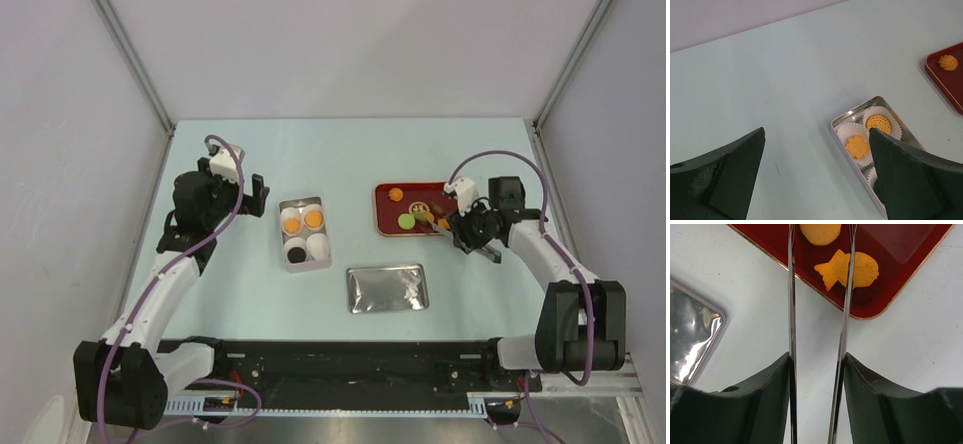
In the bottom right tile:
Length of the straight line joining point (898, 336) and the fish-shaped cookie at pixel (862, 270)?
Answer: It comes to 94 mm.
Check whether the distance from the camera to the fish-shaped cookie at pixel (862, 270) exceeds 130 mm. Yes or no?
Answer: yes
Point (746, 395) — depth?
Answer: Estimated at 62 mm.
